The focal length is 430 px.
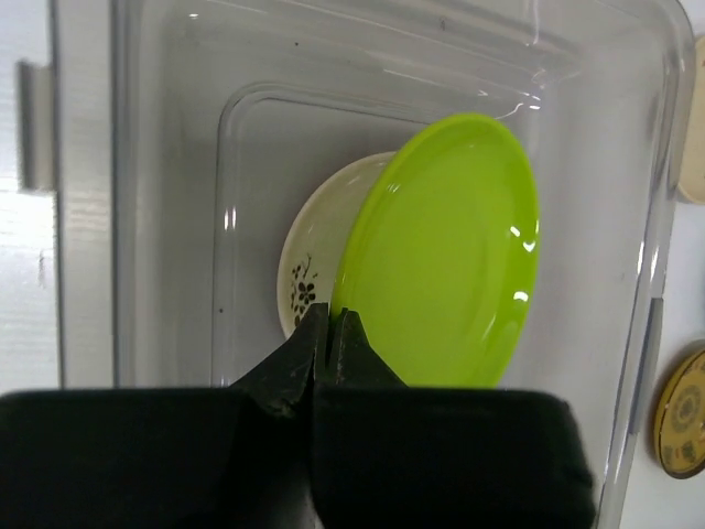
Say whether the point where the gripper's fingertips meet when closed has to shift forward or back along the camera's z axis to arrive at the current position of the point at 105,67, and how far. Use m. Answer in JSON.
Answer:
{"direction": "back", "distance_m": 0.020}

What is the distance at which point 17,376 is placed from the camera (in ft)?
0.67

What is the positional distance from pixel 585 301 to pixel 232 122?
32.0 cm

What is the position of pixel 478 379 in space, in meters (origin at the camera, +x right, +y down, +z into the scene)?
(0.067, 0.059, 0.229)

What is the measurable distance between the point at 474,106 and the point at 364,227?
0.594ft

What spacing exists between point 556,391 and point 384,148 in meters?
0.27

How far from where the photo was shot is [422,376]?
204mm

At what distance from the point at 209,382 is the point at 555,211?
281mm

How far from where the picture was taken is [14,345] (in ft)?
0.66

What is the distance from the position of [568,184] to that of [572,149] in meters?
0.03

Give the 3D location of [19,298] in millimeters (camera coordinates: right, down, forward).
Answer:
(-155, 14, 199)

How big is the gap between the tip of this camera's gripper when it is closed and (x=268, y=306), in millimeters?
110

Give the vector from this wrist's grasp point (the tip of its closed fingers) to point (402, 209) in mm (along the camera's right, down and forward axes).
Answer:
(26, -40, 26)

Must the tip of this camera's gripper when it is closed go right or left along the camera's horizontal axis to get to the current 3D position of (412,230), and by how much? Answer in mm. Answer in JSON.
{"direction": "right", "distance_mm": 31}

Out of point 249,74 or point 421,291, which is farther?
point 249,74

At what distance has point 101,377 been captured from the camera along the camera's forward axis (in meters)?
0.14

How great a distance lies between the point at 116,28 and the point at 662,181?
0.28 metres

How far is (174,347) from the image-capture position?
232 mm

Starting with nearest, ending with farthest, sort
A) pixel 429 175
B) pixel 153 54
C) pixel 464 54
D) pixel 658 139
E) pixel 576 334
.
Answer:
1. pixel 429 175
2. pixel 153 54
3. pixel 658 139
4. pixel 464 54
5. pixel 576 334

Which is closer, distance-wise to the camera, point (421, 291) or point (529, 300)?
point (421, 291)

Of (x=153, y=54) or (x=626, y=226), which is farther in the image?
(x=626, y=226)

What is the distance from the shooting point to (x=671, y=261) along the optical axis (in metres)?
0.42

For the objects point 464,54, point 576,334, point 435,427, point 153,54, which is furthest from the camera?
point 576,334

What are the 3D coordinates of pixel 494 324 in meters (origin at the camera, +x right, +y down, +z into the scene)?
(0.075, 0.030, 0.230)

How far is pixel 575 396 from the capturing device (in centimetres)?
38.9

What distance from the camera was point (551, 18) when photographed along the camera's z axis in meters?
0.30

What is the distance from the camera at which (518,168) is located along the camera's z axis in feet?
0.66
